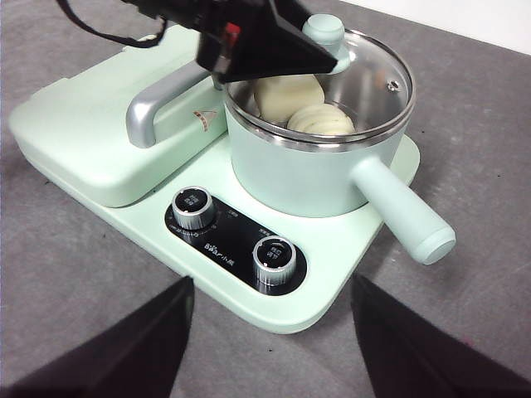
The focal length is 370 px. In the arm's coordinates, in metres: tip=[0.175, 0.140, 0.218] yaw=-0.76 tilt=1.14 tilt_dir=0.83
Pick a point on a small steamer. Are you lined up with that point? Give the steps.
Small steamer: at (319, 158)
Where the gripper would land if lowered vertically: below the picture
Offset right in the picture ≈ 0.031 m
Offset up in the picture ≈ 0.144 m
Picture right, in the arm's axes = (cos(yaw), sin(yaw)) = (cos(-0.76), sin(-0.76)) = (0.725, -0.689)
Picture up, in the arm's axes = (-sin(yaw), cos(yaw)) = (0.689, 0.725)
Move = offset right × picture right + offset up × picture up = 0.031 × (0.725, -0.689) + 0.144 × (0.689, 0.725) = (0.122, 0.083) m
New position = tip + move = (0.175, 0.140) + (0.122, 0.083) = (0.297, 0.223) m
Length of the move = √(0.122² + 0.083²) = 0.148 m
Lined up (within 0.02 m)? 0.148 ≥ 0.02, so no
